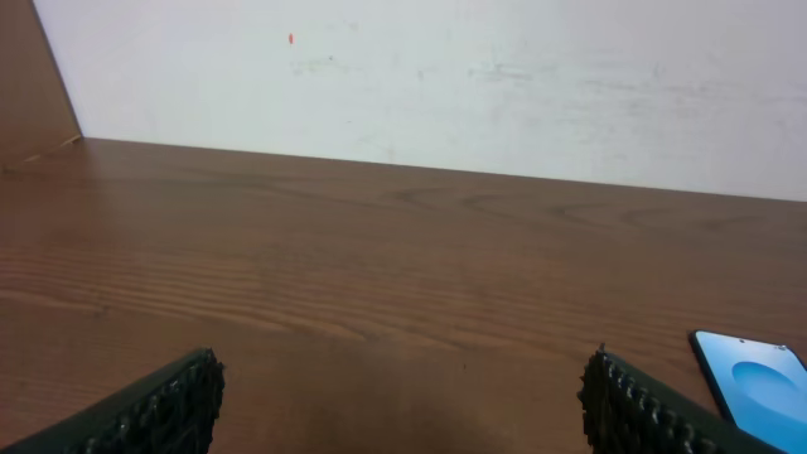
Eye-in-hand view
The lateral shift required before the jaws line up with the phone at (754, 372) is 262 millimetres right.
The approach depth from the fingertips to the phone at (754, 372) is about 156 millimetres.
